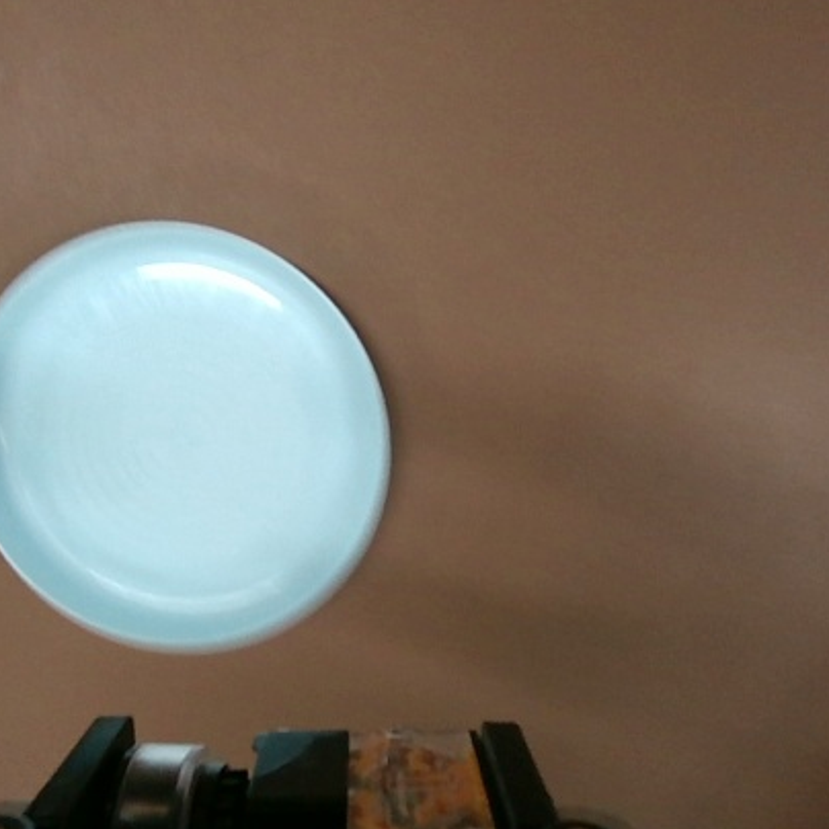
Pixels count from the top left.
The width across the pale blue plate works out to 191 mm.
